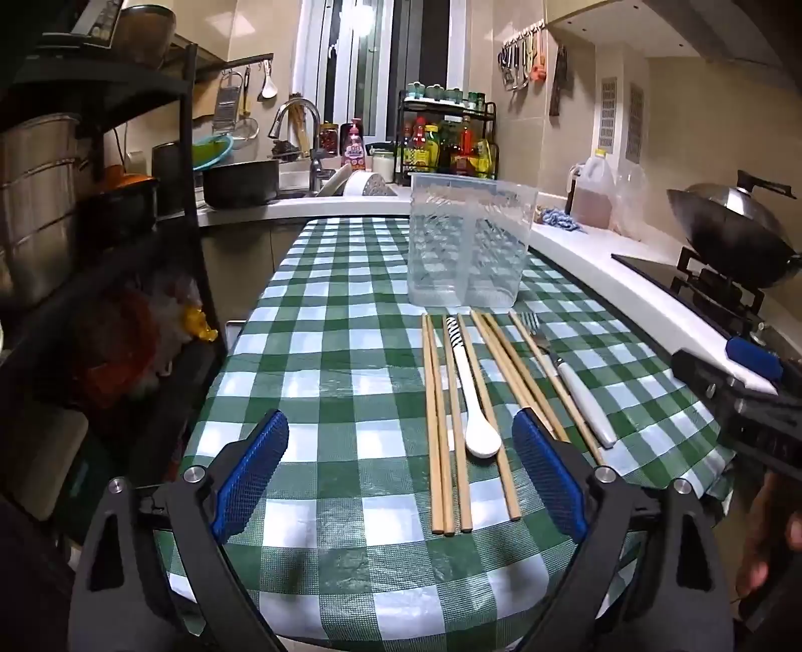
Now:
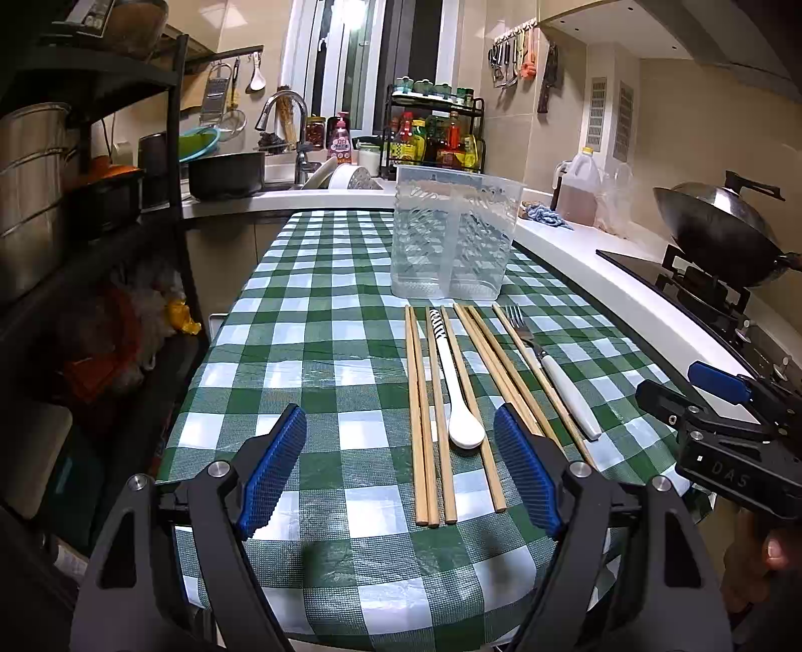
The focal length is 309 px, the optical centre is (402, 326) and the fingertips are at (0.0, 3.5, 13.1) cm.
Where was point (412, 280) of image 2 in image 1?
[429, 288]
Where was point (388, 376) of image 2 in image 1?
[405, 385]
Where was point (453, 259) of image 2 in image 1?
[470, 266]
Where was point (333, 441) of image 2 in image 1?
[350, 450]
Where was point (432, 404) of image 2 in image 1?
[449, 413]
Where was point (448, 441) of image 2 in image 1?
[465, 449]
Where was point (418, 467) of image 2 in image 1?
[434, 476]
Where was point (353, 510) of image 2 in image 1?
[369, 519]
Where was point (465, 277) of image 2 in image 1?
[482, 284]
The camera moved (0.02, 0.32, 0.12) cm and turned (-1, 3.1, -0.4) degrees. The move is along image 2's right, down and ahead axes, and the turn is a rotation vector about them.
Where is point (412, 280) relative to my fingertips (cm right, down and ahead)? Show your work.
Match in image 1: (429, 288)
Lens distortion: small
With the camera's turn undone = (429, 288) rotated by (1, -3.1, 0.4) degrees = (413, 283)
Parallax in y = 283 - 280 = 3 px, too small to triangulate
Depth ~ 35.8 cm
Right of the camera = (x - centre x) * depth / focal length = (412 - 402) * 35.8 / 309 = 1.2 cm
Down from the camera = (y - centre y) * depth / focal length = (280 - 326) * 35.8 / 309 = -5.3 cm
From the fingertips = (right, down, depth) - fingertips = (1.2, -5.3, 35.8) - (0.0, 3.5, 13.1) = (1.2, -8.8, 22.7) cm
Would closing now pinch that exact spot? no
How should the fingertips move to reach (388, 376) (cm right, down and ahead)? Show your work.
Match in image 1: (405, 385)
Lens distortion: small
With the camera's turn undone = (405, 385) rotated by (1, -3.1, 0.4) degrees = (388, 379)
Parallax in y = 379 - 376 = 3 px, too small to triangulate
Depth ~ 24.4 cm
Right of the camera = (x - centre x) * depth / focal length = (388 - 402) * 24.4 / 309 = -1.1 cm
Down from the camera = (y - centre y) * depth / focal length = (376 - 326) * 24.4 / 309 = 3.9 cm
From the fingertips = (right, down, depth) - fingertips = (-1.1, 3.9, 24.4) - (0.0, 3.5, 13.1) = (-1.1, 0.4, 11.3) cm
Would closing now pinch that exact spot? no
